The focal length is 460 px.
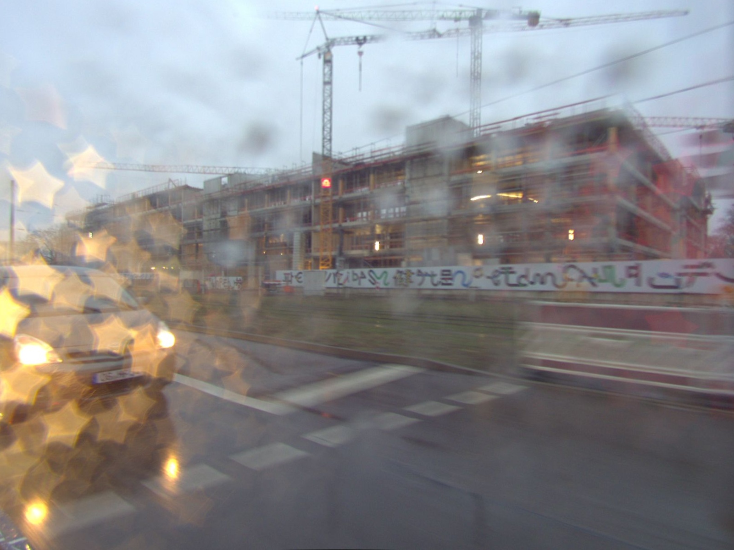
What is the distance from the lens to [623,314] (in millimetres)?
5886

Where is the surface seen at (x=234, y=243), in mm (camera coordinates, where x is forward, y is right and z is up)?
(77434, -22765, 5270)

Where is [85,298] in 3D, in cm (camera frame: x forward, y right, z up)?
(704, -448, -36)

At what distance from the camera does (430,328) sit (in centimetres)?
1306

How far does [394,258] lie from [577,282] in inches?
915

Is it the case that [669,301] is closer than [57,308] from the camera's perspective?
Yes

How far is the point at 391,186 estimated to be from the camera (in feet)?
184

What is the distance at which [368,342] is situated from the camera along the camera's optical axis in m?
9.32

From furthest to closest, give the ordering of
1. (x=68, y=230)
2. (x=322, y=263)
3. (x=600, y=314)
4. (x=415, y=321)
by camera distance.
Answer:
(x=322, y=263) > (x=68, y=230) > (x=415, y=321) > (x=600, y=314)

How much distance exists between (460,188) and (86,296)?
48839 mm

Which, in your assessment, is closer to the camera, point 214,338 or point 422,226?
point 214,338

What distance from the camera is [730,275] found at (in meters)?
5.39

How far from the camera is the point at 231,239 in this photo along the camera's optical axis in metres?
77.9

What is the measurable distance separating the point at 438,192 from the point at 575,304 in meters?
46.9

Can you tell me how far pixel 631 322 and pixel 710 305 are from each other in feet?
2.64

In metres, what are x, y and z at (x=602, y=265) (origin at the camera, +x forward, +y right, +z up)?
(32.39, 16.13, 0.62)

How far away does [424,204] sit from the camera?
174 ft

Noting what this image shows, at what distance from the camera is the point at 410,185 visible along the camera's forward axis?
54.3 meters

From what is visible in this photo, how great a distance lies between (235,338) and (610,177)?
4003 cm

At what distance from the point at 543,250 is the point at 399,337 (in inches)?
1403

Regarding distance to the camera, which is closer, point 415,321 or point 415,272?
point 415,321

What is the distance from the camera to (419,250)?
53291 mm

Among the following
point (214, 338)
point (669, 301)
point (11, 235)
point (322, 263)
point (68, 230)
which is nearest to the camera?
point (669, 301)
